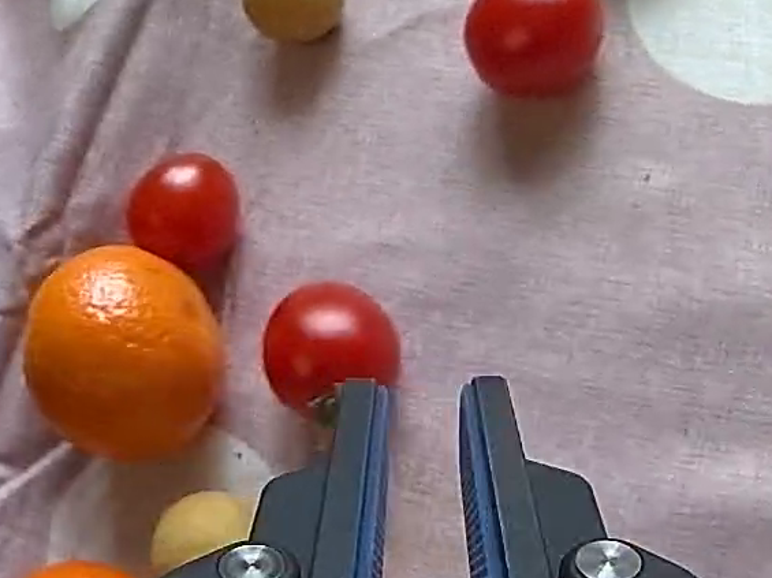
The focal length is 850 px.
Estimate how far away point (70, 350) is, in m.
0.16
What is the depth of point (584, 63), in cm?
17.5
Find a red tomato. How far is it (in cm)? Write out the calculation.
Location: (532, 34)
Edges: (465, 31), (603, 31)
Size in pixels = 603 − 465 = 138 px
Real size ≈ 2.9 cm
Distance from the camera = focal length × real size ÷ size in pixels = 850 × 2.9 ÷ 138 = 17.9 cm
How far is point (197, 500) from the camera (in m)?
0.16
